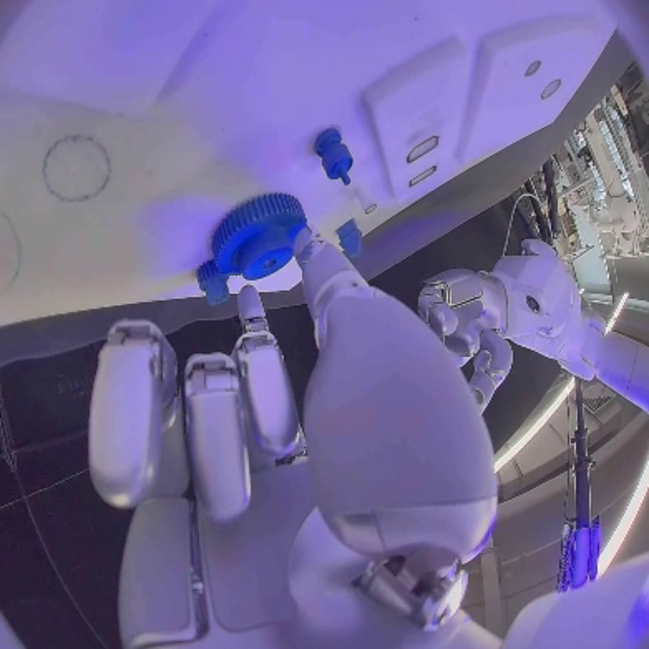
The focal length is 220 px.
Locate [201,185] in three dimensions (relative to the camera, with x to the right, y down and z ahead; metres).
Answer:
(-0.051, -0.048, 0.079)

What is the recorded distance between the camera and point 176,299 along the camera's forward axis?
0.160 m

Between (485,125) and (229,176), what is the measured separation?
169 mm

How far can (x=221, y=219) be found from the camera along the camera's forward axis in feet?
0.350

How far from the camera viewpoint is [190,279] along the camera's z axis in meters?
0.140

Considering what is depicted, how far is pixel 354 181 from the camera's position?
0.456ft

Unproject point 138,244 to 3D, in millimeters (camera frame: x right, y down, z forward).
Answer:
(-88, -31, 82)

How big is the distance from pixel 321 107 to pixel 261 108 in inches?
1.01

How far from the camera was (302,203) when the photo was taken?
135 mm

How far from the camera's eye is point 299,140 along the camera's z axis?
8.7 centimetres

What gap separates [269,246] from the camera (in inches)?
4.70

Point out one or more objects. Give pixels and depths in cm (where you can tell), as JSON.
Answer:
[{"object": "small blue peg", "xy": [332, 148], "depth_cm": 9.0}, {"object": "white board", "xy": [121, 80]}, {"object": "gear", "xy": [259, 234], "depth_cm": 11.5}]

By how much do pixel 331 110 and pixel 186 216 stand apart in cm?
7.6

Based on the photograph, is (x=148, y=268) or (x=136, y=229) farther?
(x=148, y=268)

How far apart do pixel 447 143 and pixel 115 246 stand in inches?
7.88

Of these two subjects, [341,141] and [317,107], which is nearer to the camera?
[317,107]

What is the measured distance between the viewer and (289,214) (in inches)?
4.60

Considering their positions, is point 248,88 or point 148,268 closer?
point 248,88
